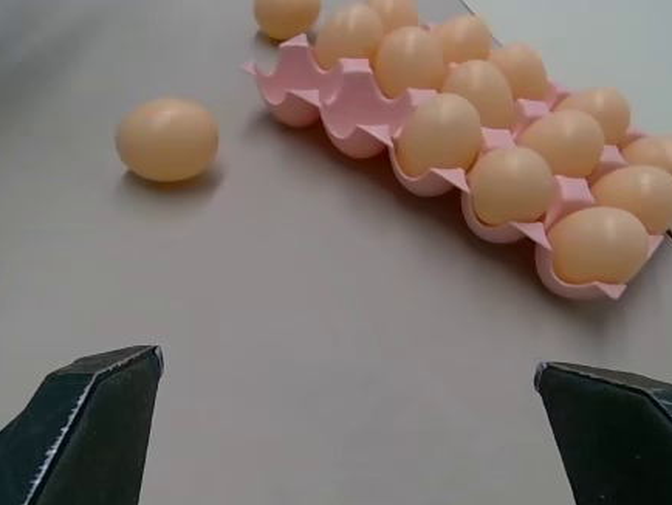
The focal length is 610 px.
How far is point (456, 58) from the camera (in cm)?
34.1
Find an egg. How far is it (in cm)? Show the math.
Location: (166, 137)
Edge pixels: (115, 139), (217, 139)
Apparent span = 217 − 115 = 102 px
Actual span ≈ 4.7 cm
Distance = focal length × actual span ÷ apparent span = 610 × 4.7 ÷ 102 = 28.1 cm
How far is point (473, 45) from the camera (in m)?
0.342
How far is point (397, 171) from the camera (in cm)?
30.0
